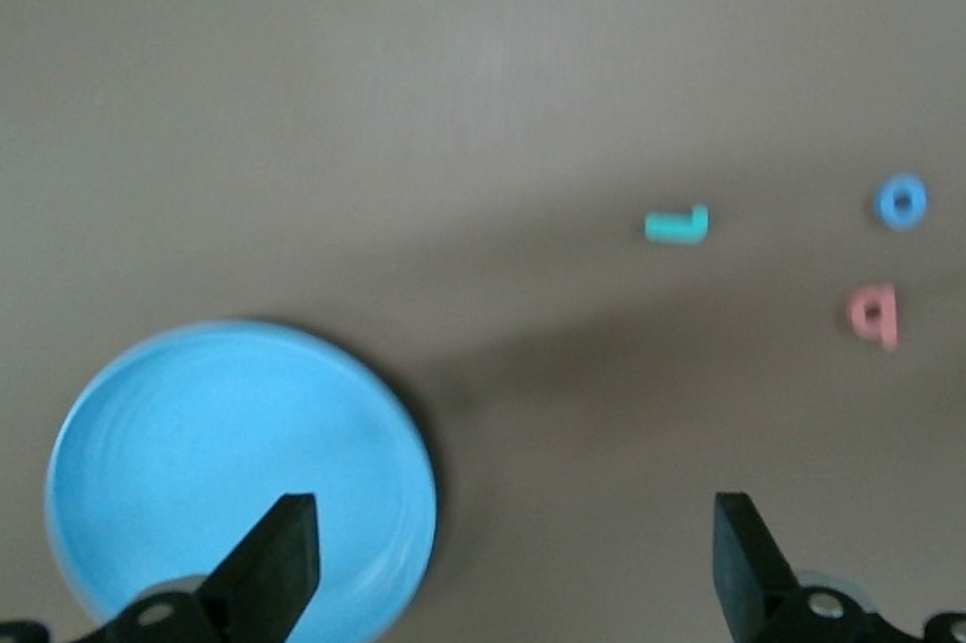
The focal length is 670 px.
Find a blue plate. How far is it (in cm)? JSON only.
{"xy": [217, 418], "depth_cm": 35.6}
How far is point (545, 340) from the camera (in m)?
0.363
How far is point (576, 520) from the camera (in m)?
0.382
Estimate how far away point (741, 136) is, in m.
0.350
